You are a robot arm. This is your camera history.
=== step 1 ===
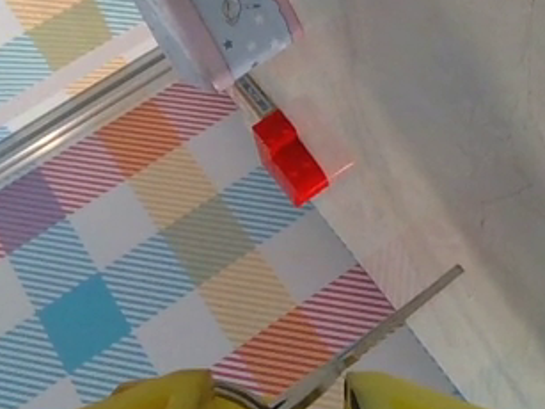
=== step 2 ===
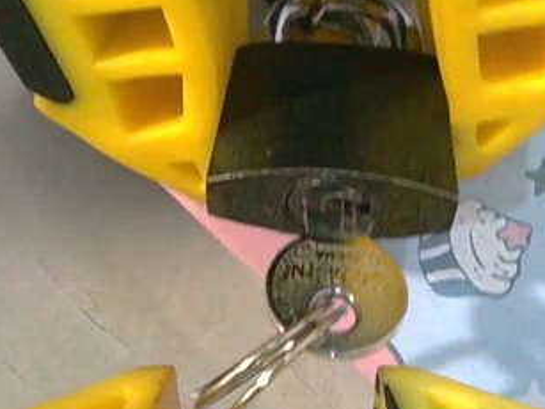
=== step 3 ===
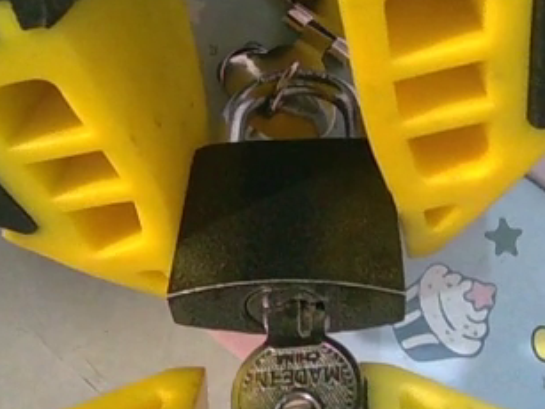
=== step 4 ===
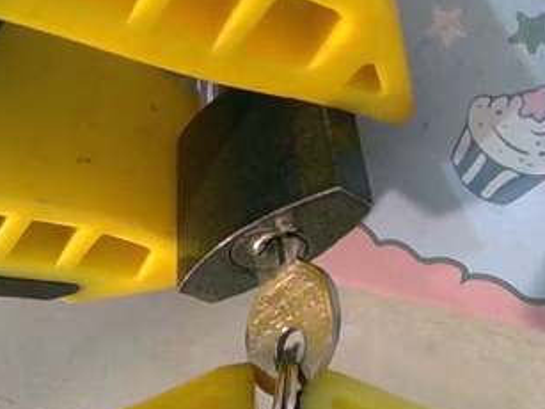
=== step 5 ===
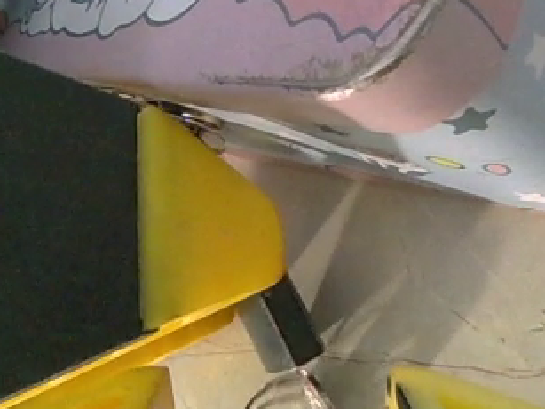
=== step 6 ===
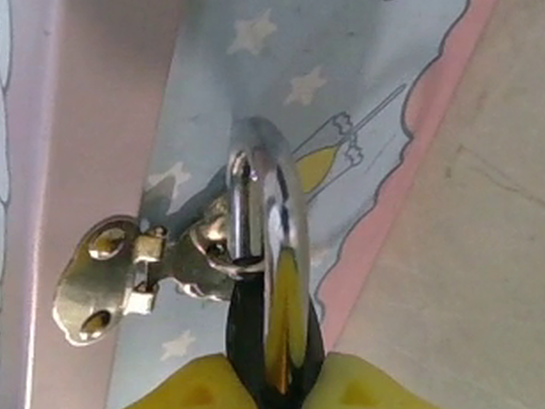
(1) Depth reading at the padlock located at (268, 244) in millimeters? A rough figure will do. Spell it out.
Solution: Eighty-five millimetres.
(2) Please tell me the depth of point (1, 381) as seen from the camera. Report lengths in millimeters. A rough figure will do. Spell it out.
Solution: One hundred eleven millimetres.
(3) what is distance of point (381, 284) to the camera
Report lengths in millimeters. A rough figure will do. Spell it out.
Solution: One hundred forty-seven millimetres.
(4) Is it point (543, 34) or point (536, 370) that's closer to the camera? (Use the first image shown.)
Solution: Point (543, 34).
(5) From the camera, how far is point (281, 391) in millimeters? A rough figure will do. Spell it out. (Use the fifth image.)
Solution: One hundred seventy-six millimetres.
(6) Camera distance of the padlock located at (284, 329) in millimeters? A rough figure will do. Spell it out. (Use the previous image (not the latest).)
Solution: One hundred fifty millimetres.
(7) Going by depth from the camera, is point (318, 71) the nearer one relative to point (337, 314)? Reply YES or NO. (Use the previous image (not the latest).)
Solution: YES.
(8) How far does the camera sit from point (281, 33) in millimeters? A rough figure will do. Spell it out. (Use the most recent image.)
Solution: Eighty-three millimetres.
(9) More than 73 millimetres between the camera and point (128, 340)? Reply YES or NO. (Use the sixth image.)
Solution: YES.
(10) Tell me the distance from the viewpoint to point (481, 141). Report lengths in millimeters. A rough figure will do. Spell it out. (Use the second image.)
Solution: One hundred millimetres.
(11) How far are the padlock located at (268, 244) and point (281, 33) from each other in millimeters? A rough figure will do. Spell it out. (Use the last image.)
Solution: Twenty-six millimetres.
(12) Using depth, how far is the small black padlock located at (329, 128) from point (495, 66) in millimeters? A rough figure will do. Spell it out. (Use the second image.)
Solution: Twenty-three millimetres.
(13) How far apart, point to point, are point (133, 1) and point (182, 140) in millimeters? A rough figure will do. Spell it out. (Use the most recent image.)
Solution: Twenty-one millimetres.
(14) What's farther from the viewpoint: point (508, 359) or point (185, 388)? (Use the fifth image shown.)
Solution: Point (185, 388).
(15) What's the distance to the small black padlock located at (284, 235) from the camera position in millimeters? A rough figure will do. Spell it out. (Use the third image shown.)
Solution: Ninety-four millimetres.
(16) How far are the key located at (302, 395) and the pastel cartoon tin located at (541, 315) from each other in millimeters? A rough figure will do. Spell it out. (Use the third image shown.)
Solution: Fifty-nine millimetres.
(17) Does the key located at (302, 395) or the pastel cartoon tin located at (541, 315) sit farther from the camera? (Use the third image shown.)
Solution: The pastel cartoon tin.
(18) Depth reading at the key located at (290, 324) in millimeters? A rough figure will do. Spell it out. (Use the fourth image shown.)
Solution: Eighty-nine millimetres.
